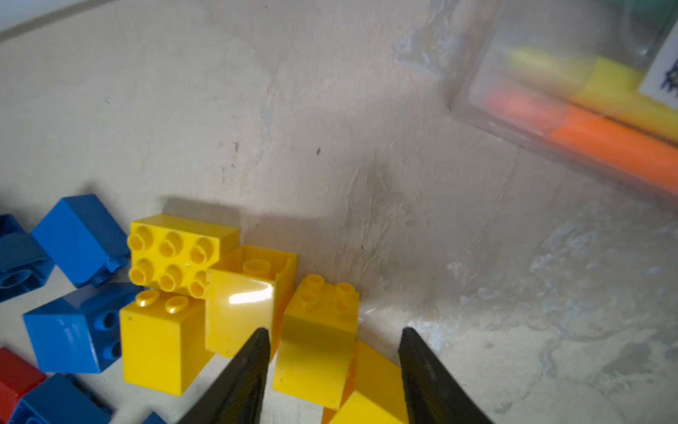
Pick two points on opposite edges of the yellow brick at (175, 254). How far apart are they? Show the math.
Actual size ≈ 4.4 cm
Edges: (129, 246), (216, 262)
Size in pixels = √((216 - 129)² + (262 - 246)²) = 88 px
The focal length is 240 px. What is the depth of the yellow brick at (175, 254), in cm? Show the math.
Depth = focal length · actual size / size in pixels = 240 · 4.4 / 88 = 12.0 cm
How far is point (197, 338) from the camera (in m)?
0.125
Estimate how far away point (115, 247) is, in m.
0.136
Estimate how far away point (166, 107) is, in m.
0.126
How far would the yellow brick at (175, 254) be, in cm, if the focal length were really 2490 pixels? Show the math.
Depth = focal length · actual size / size in pixels = 2490 · 4.4 / 88 = 124.5 cm
